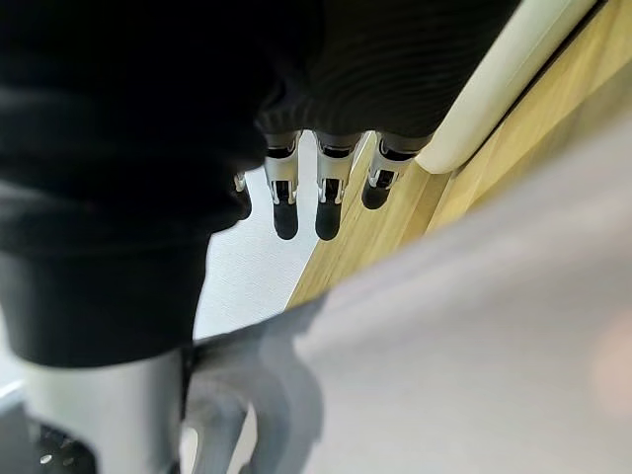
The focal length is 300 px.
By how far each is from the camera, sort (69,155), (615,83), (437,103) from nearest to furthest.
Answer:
1. (69,155)
2. (437,103)
3. (615,83)

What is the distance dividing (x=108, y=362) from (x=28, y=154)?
0.035m

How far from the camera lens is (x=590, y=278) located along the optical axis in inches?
2.66

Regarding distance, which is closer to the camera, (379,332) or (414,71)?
(414,71)

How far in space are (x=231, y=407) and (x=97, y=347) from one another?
41 millimetres

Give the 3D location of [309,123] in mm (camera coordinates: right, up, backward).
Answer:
(1, 31, -75)

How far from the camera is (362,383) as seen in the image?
3.19 inches

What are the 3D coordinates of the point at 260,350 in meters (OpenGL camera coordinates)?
(-0.012, -0.027, -0.077)

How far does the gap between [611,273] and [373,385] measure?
0.061m

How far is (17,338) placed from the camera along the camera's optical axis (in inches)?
1.93

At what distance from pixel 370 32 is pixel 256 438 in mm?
96

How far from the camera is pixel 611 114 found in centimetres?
9.4

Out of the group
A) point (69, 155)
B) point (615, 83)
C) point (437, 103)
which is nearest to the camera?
point (69, 155)

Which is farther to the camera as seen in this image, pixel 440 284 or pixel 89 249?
pixel 440 284

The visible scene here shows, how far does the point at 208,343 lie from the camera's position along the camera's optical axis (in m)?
0.072

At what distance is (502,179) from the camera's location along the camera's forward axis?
0.495ft

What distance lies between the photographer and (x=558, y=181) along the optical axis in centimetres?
8.5

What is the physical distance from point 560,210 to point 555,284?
21mm

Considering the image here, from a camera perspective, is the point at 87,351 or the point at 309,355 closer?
the point at 87,351

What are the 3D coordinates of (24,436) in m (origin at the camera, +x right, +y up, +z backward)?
(-0.071, -0.048, -0.074)

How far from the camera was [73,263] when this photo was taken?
0.147ft

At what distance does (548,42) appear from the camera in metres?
0.179
